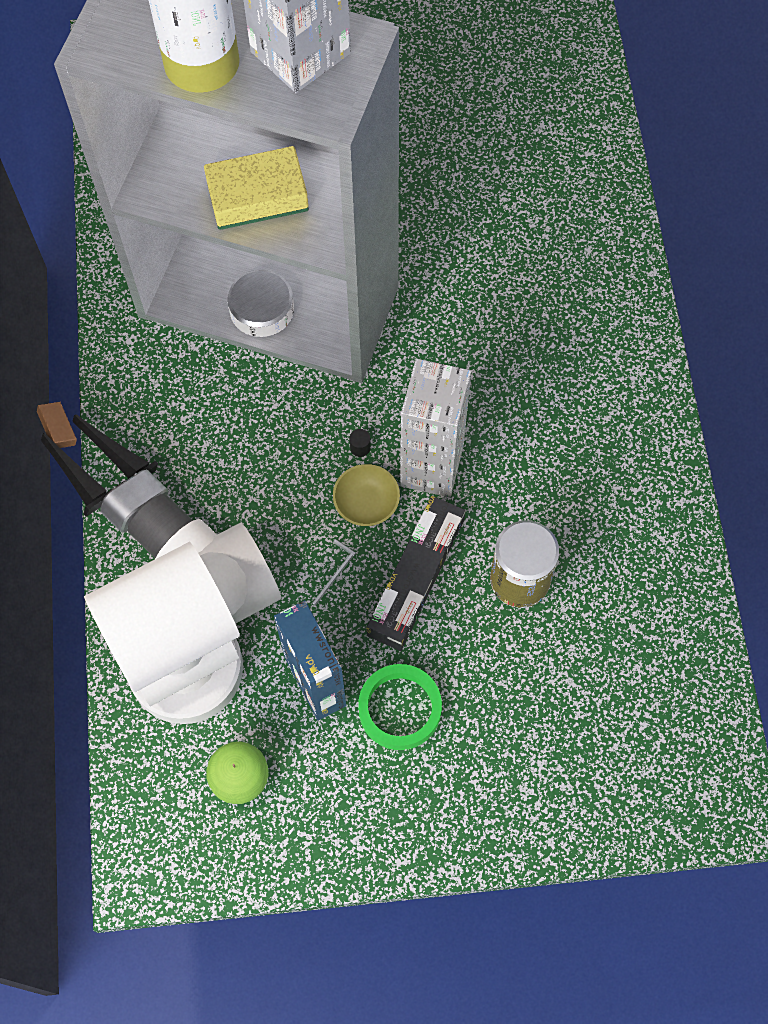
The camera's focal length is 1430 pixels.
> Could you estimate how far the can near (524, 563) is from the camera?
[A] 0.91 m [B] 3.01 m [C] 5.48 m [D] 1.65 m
D
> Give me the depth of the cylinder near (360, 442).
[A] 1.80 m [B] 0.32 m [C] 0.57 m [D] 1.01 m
A
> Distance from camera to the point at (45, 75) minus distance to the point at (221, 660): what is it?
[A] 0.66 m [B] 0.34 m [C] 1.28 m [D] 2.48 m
C
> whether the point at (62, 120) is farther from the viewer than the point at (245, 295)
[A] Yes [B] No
A
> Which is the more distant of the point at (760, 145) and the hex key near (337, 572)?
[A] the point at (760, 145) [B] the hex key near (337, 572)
A
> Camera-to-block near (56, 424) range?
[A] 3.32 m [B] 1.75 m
B
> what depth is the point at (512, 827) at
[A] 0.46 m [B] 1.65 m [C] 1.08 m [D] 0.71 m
B
